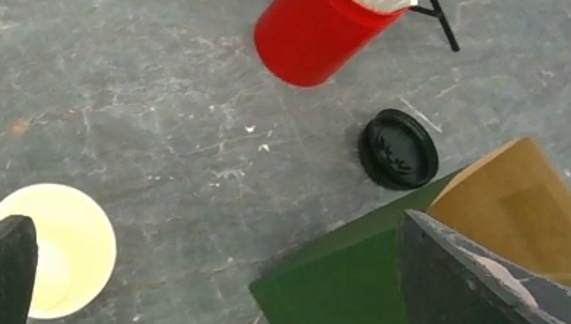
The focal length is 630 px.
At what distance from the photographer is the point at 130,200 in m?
0.57

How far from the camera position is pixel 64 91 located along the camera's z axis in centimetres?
58.1

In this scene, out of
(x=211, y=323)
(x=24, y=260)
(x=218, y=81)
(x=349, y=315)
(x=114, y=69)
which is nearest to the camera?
(x=24, y=260)

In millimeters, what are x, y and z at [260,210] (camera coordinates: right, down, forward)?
(-27, 49, 633)

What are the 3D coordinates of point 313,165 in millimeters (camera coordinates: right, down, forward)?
(27, 4, 681)

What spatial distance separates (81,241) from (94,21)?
28.8cm

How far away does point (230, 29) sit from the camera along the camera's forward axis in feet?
2.27

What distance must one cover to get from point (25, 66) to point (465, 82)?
1.773 feet

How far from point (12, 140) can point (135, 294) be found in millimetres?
175

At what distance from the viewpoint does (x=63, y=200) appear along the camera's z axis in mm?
420

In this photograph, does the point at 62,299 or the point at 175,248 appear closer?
the point at 62,299

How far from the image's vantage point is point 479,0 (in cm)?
90.6

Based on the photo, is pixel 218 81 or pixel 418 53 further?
pixel 418 53

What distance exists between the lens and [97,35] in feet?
2.02

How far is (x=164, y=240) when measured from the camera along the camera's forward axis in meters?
0.58

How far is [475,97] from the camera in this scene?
834 mm

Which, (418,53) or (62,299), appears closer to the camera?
(62,299)

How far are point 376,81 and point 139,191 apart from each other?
329 mm

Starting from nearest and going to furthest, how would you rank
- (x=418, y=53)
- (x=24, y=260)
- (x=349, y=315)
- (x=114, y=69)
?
(x=24, y=260), (x=349, y=315), (x=114, y=69), (x=418, y=53)

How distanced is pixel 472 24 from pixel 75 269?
26.22 inches

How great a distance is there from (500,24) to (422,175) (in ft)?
1.05

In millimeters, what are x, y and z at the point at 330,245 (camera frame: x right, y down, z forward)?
(33, 65, 501)

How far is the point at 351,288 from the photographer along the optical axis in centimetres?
46.2
